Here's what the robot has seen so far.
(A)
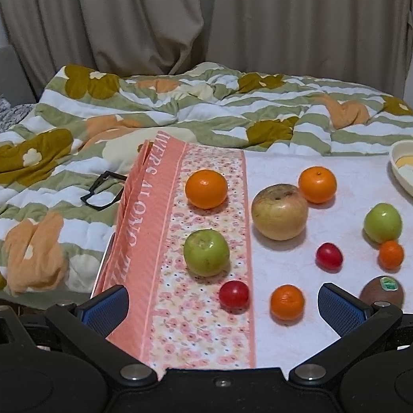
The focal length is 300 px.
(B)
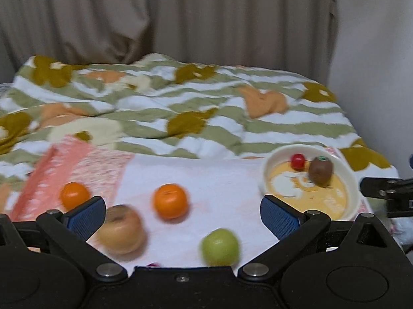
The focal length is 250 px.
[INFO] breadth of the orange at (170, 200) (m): 0.06
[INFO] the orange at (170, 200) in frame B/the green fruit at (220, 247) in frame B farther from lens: orange
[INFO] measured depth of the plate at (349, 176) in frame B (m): 0.40
